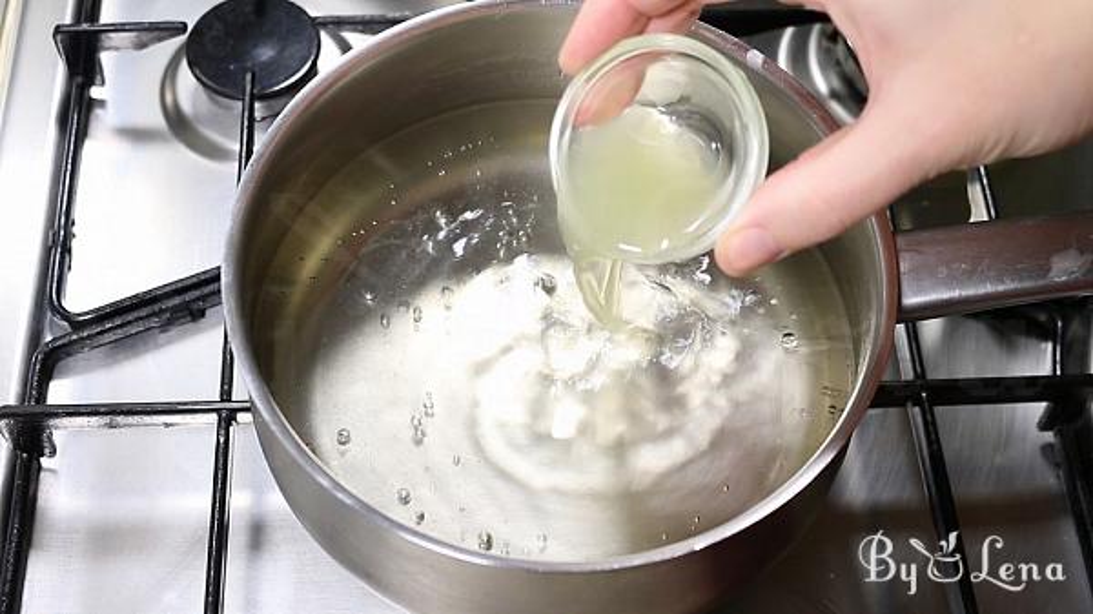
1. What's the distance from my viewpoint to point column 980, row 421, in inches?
About 23.0 in.
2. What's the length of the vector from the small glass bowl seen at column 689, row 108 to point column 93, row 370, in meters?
About 0.197 m.
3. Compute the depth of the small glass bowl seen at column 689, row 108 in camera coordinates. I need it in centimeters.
About 56.6 cm.
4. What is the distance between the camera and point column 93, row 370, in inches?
About 22.8 in.
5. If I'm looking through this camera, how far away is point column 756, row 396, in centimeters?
About 57.7 cm.
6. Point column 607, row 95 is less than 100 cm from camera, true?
Yes.
